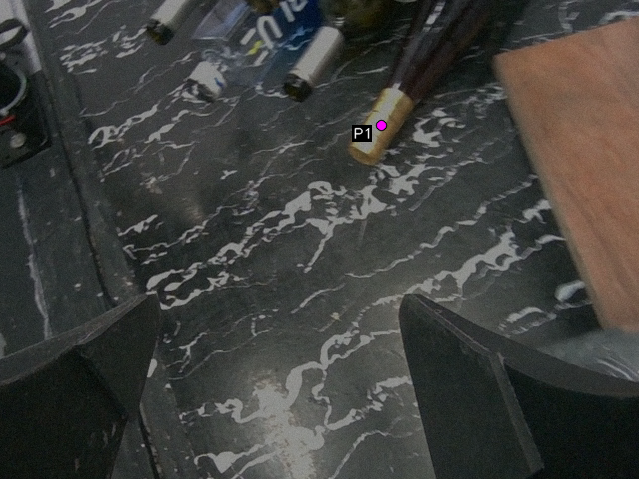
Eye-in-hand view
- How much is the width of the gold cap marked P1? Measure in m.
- My estimate is 0.029 m.
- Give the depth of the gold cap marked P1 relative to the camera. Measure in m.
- It's about 0.370 m away.
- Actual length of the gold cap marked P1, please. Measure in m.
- It comes to about 0.069 m.
